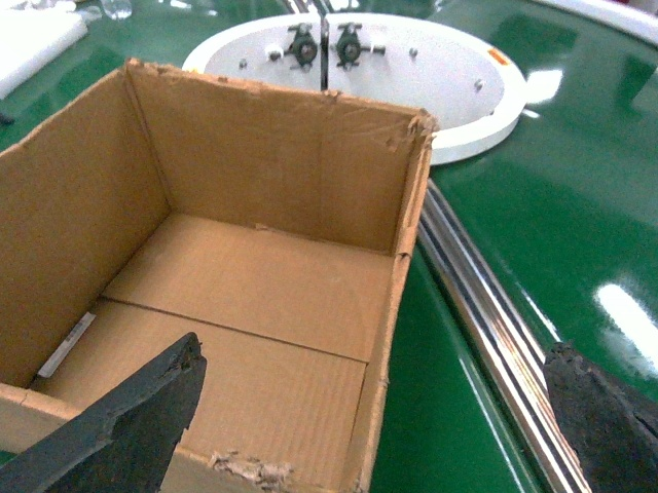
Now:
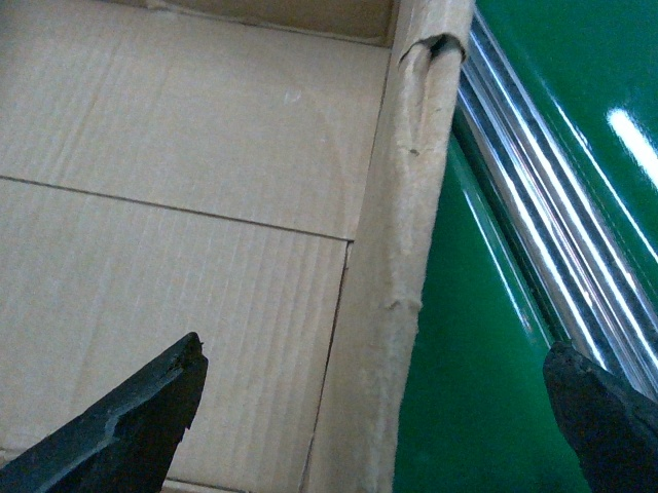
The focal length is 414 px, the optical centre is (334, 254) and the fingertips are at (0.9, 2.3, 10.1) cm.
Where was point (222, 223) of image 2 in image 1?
[289, 347]
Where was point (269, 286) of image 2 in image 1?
[316, 387]
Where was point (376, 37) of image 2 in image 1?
[385, 251]
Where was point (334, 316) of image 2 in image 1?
[356, 409]
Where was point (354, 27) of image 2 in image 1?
[373, 245]
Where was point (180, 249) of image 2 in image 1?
[262, 361]
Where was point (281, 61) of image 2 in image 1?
[329, 260]
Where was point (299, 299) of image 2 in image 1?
[334, 396]
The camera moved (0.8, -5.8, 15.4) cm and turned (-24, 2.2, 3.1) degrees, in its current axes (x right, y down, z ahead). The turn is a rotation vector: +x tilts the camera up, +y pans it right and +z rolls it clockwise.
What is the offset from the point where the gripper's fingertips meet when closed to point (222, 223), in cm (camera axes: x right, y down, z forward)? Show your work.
In image 1: (289, 347)
Lens distortion: small
With the camera's turn undone = (289, 347) rotated by (24, -2.2, -3.1) degrees = (273, 174)
Shift in x = 273 - 222 = 51 px
Pixels from centre = 273 - 334 = -61 px
Depth = (focal length × move right - pixels from centre × move ahead) / shift = (414 × 0.8 - (-61) × 15.4) / 51 = (331.2 - (-939.4)) / 51 = 1270.6 / 51 = 24.9 cm
Right of the camera = (x - centre x) × depth / focal length = (222 - 334) × 24.9 / 414 = -6.7 cm
Down from the camera = (y - centre y) × depth / focal length = (223 - 254) × 24.9 / 414 = -1.9 cm
From the fingertips = (right, down, depth) - fingertips = (-6.7, -1.9, 24.9) - (0.9, 2.3, 10.1) = (-7.6, -4.2, 14.8) cm
Between the fingers? no
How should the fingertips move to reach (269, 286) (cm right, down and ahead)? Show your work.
In image 1: (316, 387)
Lens distortion: small
With the camera's turn undone = (316, 387) rotated by (24, -2.2, -3.1) degrees = (303, 210)
Shift in y = 210 - 286 = -76 px
Pixels from centre = 210 - 254 = -44 px
Depth = (focal length × move down - pixels from centre × move ahead) / shift = (414 × (-5.8) - (-44) × 15.4) / (-76) = (-2401.2 - (-677.6)) / (-76) = -1723.6 / (-76) = 22.7 cm
Right of the camera = (x - centre x) × depth / focal length = (269 - 334) × 22.7 / 414 = -3.6 cm
Down from the camera = (y - centre y) × depth / focal length = (286 - 254) × 22.7 / 414 = 1.8 cm
From the fingertips = (right, down, depth) - fingertips = (-3.6, 1.8, 22.7) - (0.9, 2.3, 10.1) = (-4.5, -0.5, 12.6) cm
Between the fingers? no
